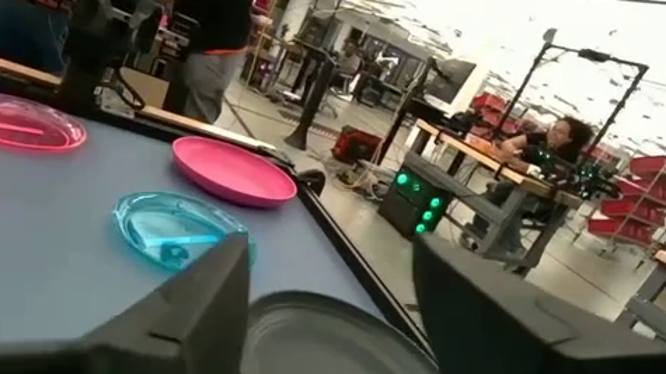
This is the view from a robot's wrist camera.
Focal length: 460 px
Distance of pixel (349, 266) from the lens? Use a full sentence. The range from the camera to pixel (349, 266) is 0.60 metres.
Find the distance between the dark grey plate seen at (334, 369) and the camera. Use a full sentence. The camera sees the dark grey plate seen at (334, 369) at a depth of 0.39 metres.
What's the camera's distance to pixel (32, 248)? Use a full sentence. Pixel (32, 248) is at a depth of 0.35 metres.
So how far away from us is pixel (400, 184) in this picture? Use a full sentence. From where the picture was taken, pixel (400, 184) is about 4.19 metres away.
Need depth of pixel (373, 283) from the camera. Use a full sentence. As far as I can tell, pixel (373, 283) is 0.56 metres from the camera.
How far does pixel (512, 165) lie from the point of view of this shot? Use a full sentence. The camera is separated from pixel (512, 165) by 3.42 metres.
